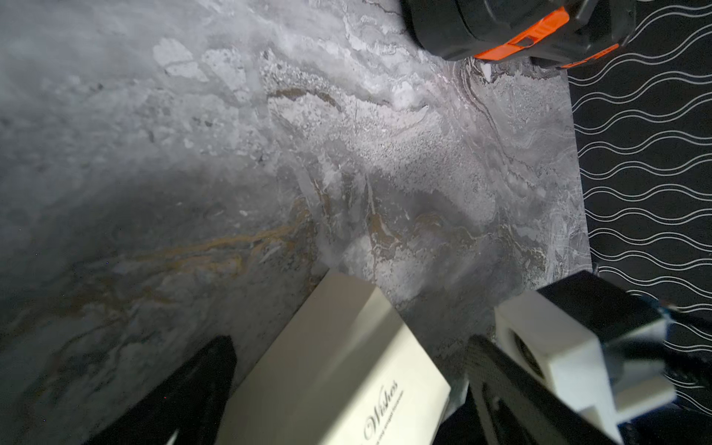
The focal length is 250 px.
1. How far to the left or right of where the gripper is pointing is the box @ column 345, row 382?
2 mm left.
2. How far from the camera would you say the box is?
87 mm.
